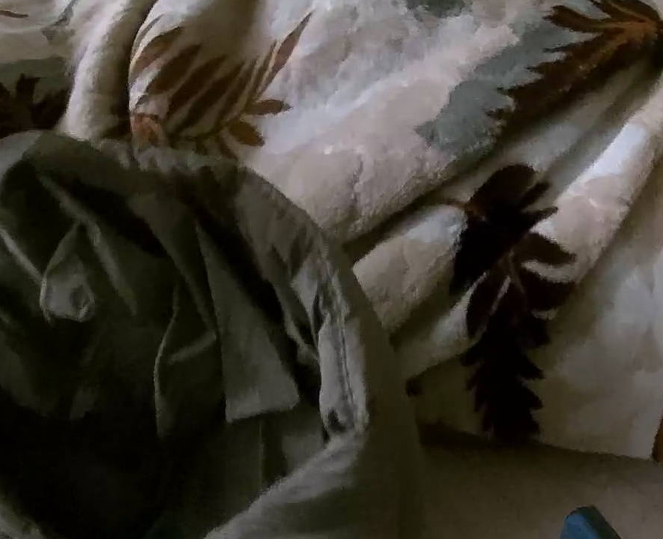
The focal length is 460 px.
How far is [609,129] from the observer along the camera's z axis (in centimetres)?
15.5

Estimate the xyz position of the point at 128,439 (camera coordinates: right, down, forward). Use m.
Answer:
(-0.109, 0.084, 0.216)

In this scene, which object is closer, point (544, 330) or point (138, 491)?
point (544, 330)

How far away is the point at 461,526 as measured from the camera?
0.20m

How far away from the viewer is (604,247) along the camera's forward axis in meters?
0.16

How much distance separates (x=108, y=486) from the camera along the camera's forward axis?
0.21 metres

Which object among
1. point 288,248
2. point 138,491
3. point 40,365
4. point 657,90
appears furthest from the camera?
point 138,491

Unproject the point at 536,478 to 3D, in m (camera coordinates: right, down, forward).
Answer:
(0.113, 0.112, 0.218)

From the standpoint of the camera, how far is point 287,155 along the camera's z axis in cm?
19.8

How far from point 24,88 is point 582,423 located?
369 millimetres

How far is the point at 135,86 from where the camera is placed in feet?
0.70

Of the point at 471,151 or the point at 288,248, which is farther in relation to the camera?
the point at 471,151

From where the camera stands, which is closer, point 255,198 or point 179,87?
point 255,198

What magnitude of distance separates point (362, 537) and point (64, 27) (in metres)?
0.36

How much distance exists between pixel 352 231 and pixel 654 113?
13.6 cm

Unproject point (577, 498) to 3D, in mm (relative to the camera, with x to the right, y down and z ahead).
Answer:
(135, 120, 204)

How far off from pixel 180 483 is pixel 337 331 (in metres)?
0.16

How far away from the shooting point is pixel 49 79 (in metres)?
0.24

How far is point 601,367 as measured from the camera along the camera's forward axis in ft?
0.56

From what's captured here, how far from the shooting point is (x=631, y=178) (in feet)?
0.50

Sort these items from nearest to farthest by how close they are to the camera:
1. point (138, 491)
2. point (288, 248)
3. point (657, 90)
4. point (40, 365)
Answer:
point (288, 248)
point (657, 90)
point (40, 365)
point (138, 491)

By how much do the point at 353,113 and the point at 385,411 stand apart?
125 millimetres

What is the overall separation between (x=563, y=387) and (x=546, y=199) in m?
0.08
